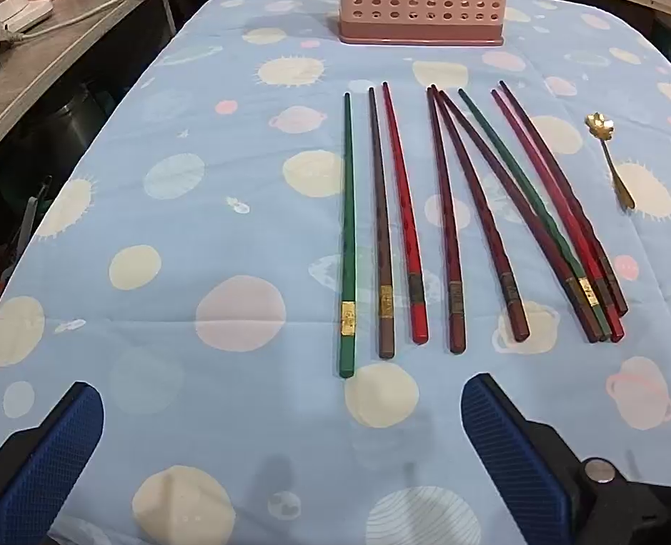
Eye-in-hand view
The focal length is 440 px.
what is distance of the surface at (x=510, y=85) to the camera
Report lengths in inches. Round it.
Its depth is about 14 inches.
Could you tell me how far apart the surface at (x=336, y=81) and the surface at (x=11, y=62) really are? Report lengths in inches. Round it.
It's about 15 inches.
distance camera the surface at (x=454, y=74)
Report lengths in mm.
It's roughly 370 millimetres from the lens.
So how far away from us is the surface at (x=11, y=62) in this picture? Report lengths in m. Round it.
Its depth is about 0.37 metres.
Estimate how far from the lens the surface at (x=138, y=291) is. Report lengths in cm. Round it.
Depth: 24 centimetres.
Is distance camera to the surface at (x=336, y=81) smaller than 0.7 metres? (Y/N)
Y.
